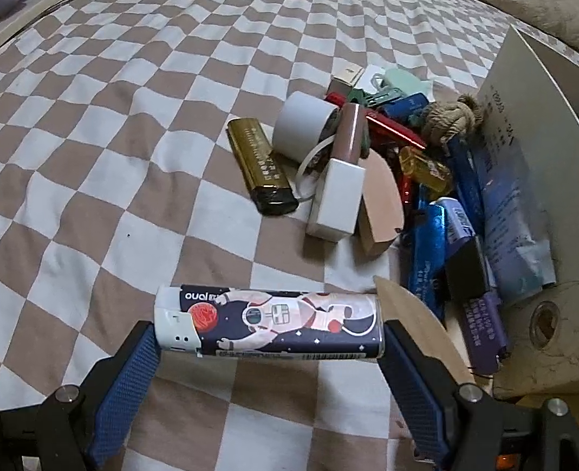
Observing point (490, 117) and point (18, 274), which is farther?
point (490, 117)

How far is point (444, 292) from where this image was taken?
0.557 ft

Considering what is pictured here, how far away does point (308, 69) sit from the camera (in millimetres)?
296

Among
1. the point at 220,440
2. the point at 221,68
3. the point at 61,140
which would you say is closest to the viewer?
the point at 220,440

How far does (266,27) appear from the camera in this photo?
33.4cm

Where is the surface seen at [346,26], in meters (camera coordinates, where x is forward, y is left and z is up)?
(0.368, -0.079, 0.270)

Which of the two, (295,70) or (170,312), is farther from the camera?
(295,70)

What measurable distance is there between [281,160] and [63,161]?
5.92 inches

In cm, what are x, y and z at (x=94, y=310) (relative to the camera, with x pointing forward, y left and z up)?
(14.0, 9.5, -3.7)

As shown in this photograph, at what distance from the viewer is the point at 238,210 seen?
190 millimetres

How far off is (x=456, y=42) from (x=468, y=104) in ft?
0.881

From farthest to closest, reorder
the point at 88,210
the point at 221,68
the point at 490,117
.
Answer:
the point at 221,68, the point at 490,117, the point at 88,210

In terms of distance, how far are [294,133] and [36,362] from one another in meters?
0.192

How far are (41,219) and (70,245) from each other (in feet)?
0.102

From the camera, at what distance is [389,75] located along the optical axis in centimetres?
29.8

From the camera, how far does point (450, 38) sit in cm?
40.7

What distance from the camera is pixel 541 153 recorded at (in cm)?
15.9

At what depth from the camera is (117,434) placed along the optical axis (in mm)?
67

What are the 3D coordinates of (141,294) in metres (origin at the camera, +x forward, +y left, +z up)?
(0.151, 0.073, -0.029)

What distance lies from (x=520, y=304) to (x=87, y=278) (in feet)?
0.797

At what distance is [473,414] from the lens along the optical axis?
2.49 inches

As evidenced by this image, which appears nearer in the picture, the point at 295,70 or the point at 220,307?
the point at 220,307

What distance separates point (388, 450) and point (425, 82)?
342 millimetres
